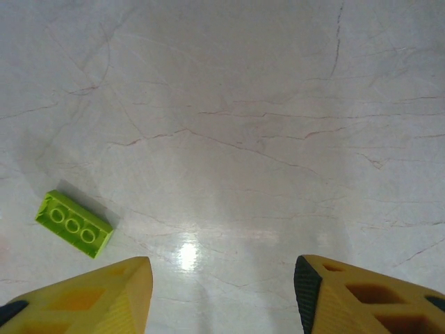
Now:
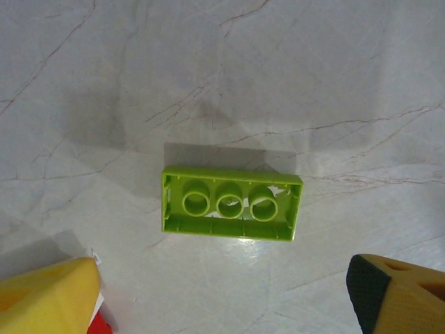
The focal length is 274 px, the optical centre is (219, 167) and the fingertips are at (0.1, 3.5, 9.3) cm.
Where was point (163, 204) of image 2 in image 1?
[41, 207]
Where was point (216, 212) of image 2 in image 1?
[65, 224]
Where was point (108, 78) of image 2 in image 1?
[48, 135]
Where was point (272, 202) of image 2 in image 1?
[92, 235]
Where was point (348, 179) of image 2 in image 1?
[141, 245]
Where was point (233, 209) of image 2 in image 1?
[74, 228]
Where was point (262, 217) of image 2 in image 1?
[85, 239]
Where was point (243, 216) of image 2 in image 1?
[77, 234]
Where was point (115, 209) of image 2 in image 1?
[22, 194]
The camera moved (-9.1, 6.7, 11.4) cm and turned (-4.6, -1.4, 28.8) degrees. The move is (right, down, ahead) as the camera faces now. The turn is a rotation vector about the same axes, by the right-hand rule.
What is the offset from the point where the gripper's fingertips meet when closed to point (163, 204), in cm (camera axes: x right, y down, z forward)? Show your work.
Same point in image 1: (41, 207)
Lens distortion: small
With the camera's turn undone = (41, 207) rotated by (4.6, 1.4, -28.8) degrees = (88, 261)
Parallax in x = 88 - 163 = -75 px
Pixels from centre = 88 - 219 = -131 px
Depth = (focal length * move right - pixels from centre * move ahead) / parallax = (274 * (-9.1) - (-131) * 11.4) / (-75) = (-2493.4 - (-1493.4)) / (-75) = -1000 / (-75) = 13.3 cm
Right of the camera = (x - centre x) * depth / focal length = (163 - 219) * 13.3 / 274 = -2.7 cm
Down from the camera = (y - centre y) * depth / focal length = (204 - 167) * 13.3 / 274 = 1.8 cm
Offset = (right, down, depth) - fingertips = (-2.7, 1.8, 13.3) - (0.1, 3.5, 9.3) = (-2.8, -1.7, 4.0) cm
Between the fingers? no
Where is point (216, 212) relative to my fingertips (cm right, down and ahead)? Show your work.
Same point in image 1: (65, 224)
Lens distortion: small
With the camera's turn undone = (65, 224) rotated by (4.6, 1.4, -28.8) degrees = (116, 265)
Parallax in x = 116 - 216 = -100 px
Pixels from centre = 116 - 219 = -103 px
Depth = (focal length * move right - pixels from centre * move ahead) / parallax = (274 * (-9.1) - (-103) * 11.4) / (-100) = (-2493.4 - (-1174.2)) / (-100) = -1319.2 / (-100) = 13.2 cm
Right of the camera = (x - centre x) * depth / focal length = (216 - 219) * 13.2 / 274 = -0.1 cm
Down from the camera = (y - centre y) * depth / focal length = (212 - 167) * 13.2 / 274 = 2.2 cm
Offset = (right, down, depth) - fingertips = (-0.1, 2.2, 13.2) - (0.1, 3.5, 9.3) = (-0.2, -1.3, 3.9) cm
Between the fingers? no
